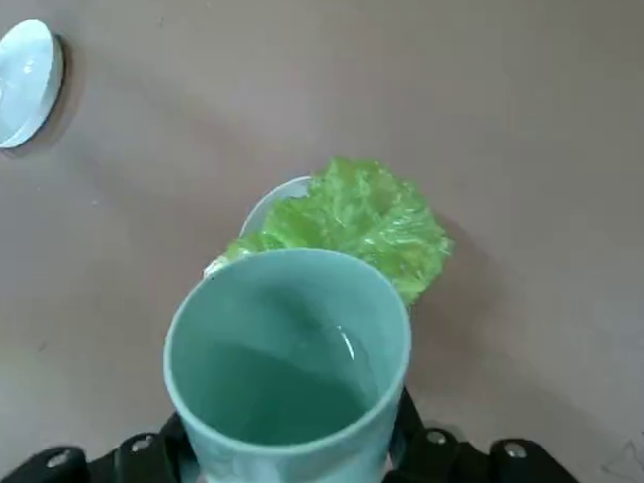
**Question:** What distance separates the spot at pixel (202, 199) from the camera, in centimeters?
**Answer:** 39 centimetres.

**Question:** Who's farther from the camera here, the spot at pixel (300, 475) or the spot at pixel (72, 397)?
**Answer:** The spot at pixel (72, 397).

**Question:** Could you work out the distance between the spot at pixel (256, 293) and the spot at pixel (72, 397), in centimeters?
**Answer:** 40 centimetres.

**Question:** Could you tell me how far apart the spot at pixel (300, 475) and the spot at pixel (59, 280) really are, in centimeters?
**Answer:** 48 centimetres.

